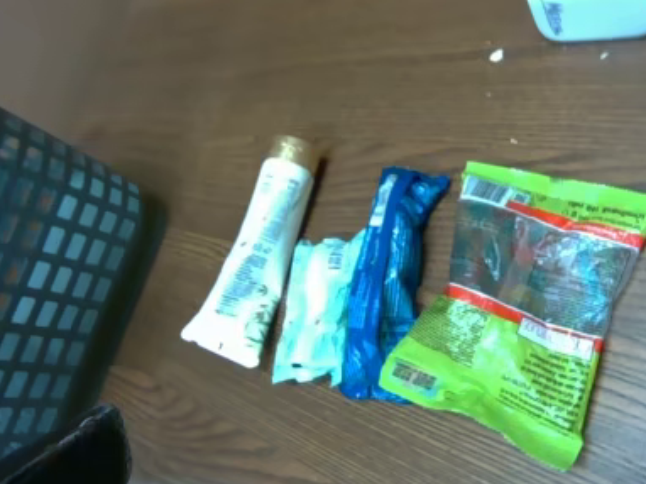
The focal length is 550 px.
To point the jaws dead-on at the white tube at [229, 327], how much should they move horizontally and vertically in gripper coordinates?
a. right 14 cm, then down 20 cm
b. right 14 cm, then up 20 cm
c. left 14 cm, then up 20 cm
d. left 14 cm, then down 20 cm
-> d
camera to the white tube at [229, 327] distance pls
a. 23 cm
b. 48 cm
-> b
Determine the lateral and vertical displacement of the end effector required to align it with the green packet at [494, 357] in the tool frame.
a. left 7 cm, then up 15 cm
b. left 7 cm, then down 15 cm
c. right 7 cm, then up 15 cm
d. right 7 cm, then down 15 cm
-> d
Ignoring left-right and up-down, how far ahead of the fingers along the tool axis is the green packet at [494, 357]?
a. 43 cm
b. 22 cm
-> b
